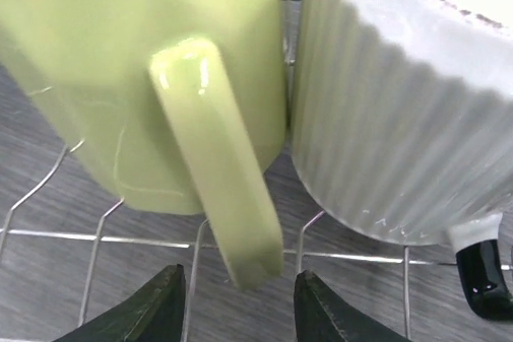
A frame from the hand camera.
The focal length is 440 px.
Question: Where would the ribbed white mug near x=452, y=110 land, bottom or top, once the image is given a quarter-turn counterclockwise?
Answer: top

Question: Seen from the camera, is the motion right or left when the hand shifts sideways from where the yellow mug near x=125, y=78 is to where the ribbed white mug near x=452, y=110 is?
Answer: right

